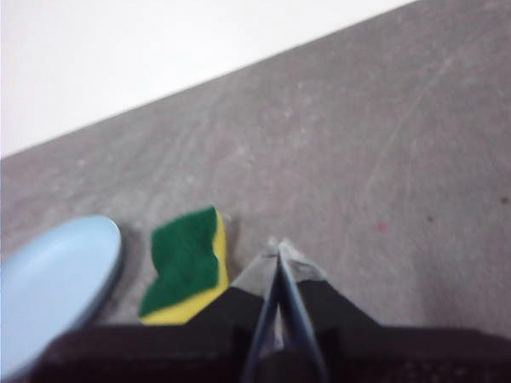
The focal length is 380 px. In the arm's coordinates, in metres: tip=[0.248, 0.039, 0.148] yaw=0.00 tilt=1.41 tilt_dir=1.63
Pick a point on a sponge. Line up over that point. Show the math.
Sponge: at (185, 265)
Where the gripper would land: below the picture
Error right in the picture ≈ -0.115 m
Error up in the picture ≈ 0.128 m
Picture right, in the arm's axes = (cos(yaw), sin(yaw)) = (cos(0.00), sin(0.00)) = (1.000, 0.000)
Picture up, in the arm's axes = (-sin(yaw), cos(yaw)) = (0.000, 1.000)
Move = error right · picture right + error up · picture up = -0.115 · (1.000, 0.000) + 0.128 · (0.000, 1.000) = (-0.115, 0.128) m
Target = tip + move = (0.248, 0.039) + (-0.115, 0.128) = (0.133, 0.167) m
Length of the move = √((-0.115)² + 0.128²) = 0.172 m
Lined up before the move (within 0.02 m)? 0.172 ≥ 0.02, so no
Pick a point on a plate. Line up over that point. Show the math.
Plate: at (56, 284)
Where the gripper would land: below the picture
Error right in the picture ≈ -0.295 m
Error up in the picture ≈ 0.191 m
Picture right, in the arm's axes = (cos(yaw), sin(yaw)) = (cos(0.00), sin(0.00)) = (1.000, 0.000)
Picture up, in the arm's axes = (-sin(yaw), cos(yaw)) = (0.000, 1.000)
Move = error right · picture right + error up · picture up = -0.295 · (1.000, 0.000) + 0.191 · (0.000, 1.000) = (-0.295, 0.191) m
Target = tip + move = (0.248, 0.039) + (-0.295, 0.191) = (-0.047, 0.230) m
Length of the move = √((-0.295)² + 0.191²) = 0.351 m
Lined up before the move (within 0.02 m)? 0.351 ≥ 0.02, so no
